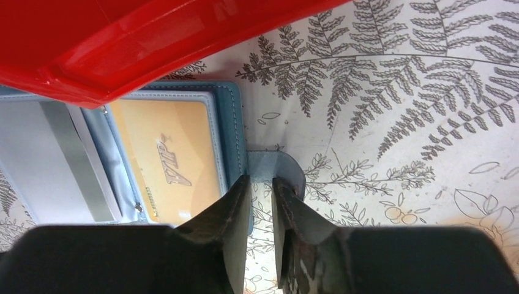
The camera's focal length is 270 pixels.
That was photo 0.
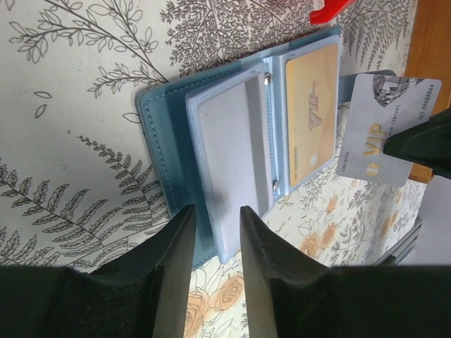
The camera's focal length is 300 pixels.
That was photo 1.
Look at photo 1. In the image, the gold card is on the right.
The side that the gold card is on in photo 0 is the left.
